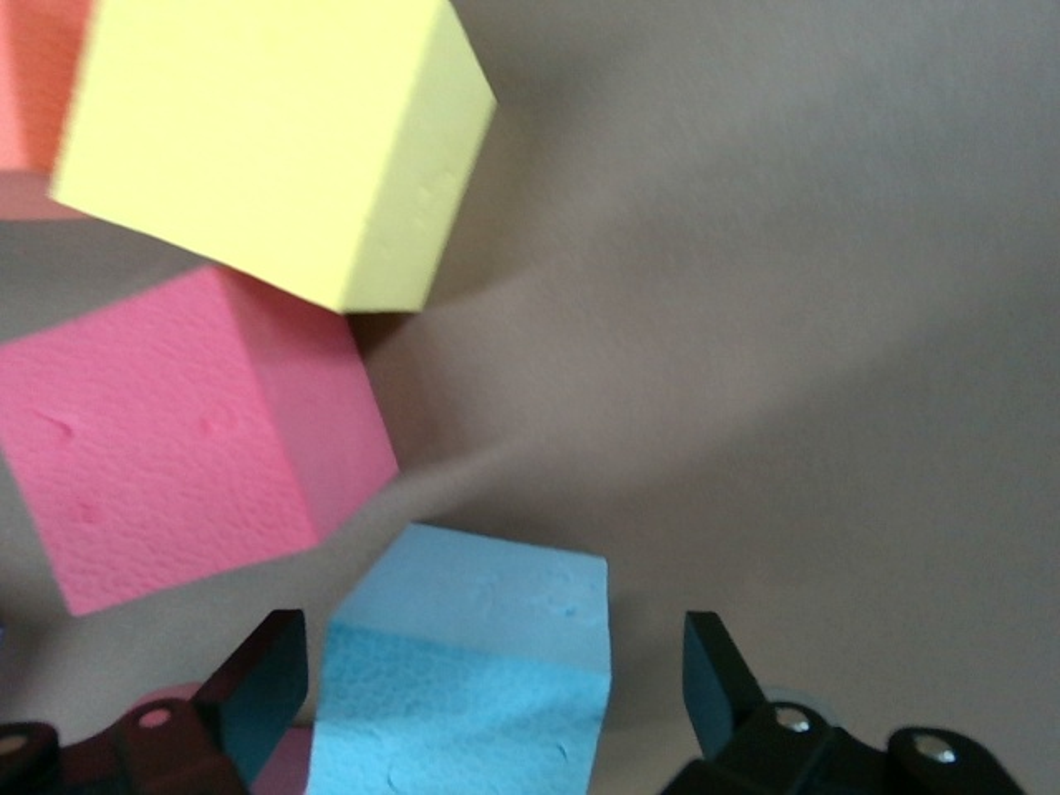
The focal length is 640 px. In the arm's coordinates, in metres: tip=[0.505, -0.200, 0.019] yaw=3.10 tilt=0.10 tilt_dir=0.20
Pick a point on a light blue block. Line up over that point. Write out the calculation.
Light blue block: pixel (497, 603)
Spot straight below the gripper: (495, 647)
Offset right in the picture ~ 0.004 m
Offset up in the picture ~ 0.018 m
Picture right, in the arm's axes = (cos(yaw), sin(yaw)) = (cos(3.10), sin(3.10)) = (-0.999, 0.042)
Picture up, in the arm's axes = (-sin(yaw), cos(yaw)) = (-0.042, -0.999)
Move = offset right * picture right + offset up * picture up = 0.004 * (-0.999, 0.042) + 0.018 * (-0.042, -0.999) = (-0.005, -0.018) m
Goal = tip + move = (0.505, -0.200) + (-0.005, -0.018) = (0.500, -0.218) m
Length of the move = sqrt((-0.005)**2 + (-0.018)**2) = 0.019 m
Already lined up (within 0.02 m)? 0.019 < 0.02, so yes
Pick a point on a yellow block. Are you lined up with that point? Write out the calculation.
Yellow block: pixel (267, 141)
Spot straight below the gripper: (495, 647)
Offset right in the picture ~ -0.033 m
Offset up in the picture ~ 0.116 m
Picture right, in the arm's axes = (cos(yaw), sin(yaw)) = (cos(3.10), sin(3.10)) = (-0.999, 0.042)
Picture up, in the arm's axes = (-sin(yaw), cos(yaw)) = (-0.042, -0.999)
Move = offset right * picture right + offset up * picture up = -0.033 * (-0.999, 0.042) + 0.116 * (-0.042, -0.999) = (0.028, -0.117) m
Goal = tip + move = (0.505, -0.200) + (0.028, -0.117) = (0.533, -0.317) m
Length of the move = sqrt(0.028**2 + (-0.117)**2) = 0.120 m
Lined up (within 0.02 m)? 0.120 >= 0.02, so no
